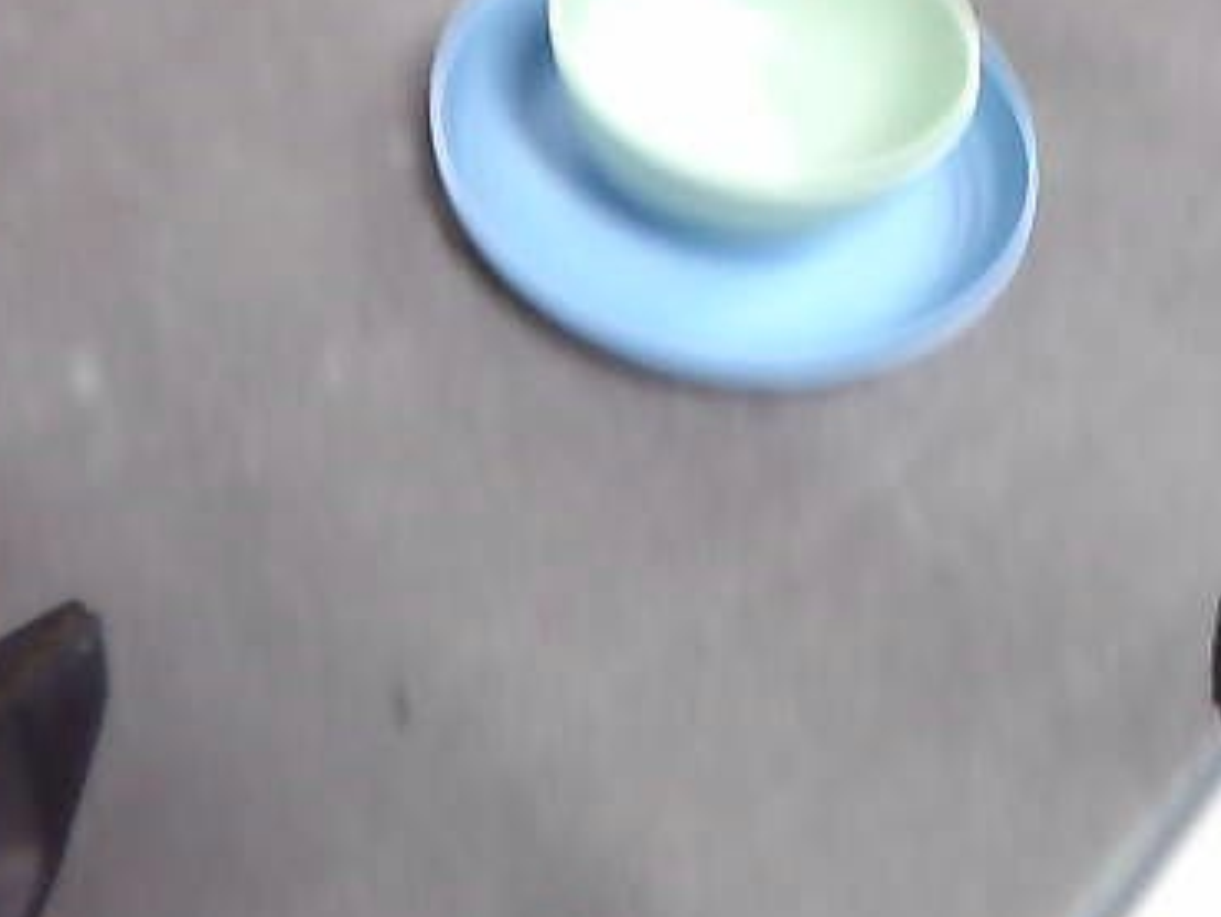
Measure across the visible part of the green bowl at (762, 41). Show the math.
Physical span ~ 13.6 cm
Opposite edges: (554, 51), (977, 51)
Span in the image = 977 - 554 = 423 px
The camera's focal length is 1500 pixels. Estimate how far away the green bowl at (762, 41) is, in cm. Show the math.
Distance from the camera = focal length * physical span / span in the image = 1500 * 13.6 / 423 = 48.2 cm
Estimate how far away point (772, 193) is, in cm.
43.7
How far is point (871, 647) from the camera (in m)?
0.409
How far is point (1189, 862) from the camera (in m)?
0.386
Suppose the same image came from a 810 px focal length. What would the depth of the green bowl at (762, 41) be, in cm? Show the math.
Distance from the camera = focal length * physical span / span in the image = 810 * 13.6 / 423 = 26.0 cm
